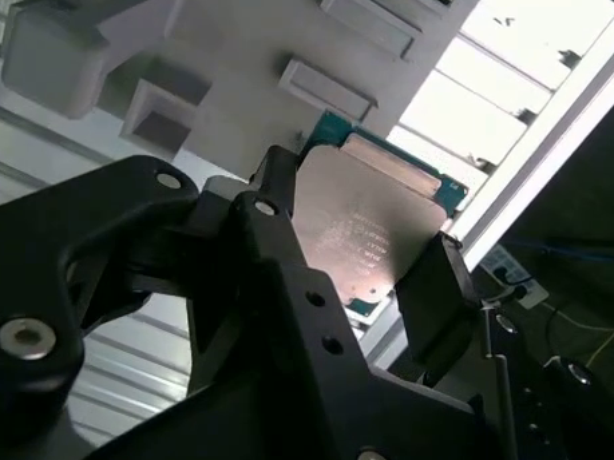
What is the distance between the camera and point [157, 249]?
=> 10 cm
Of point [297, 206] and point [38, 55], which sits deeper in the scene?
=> Point [38, 55]
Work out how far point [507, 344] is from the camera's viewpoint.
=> 11 cm
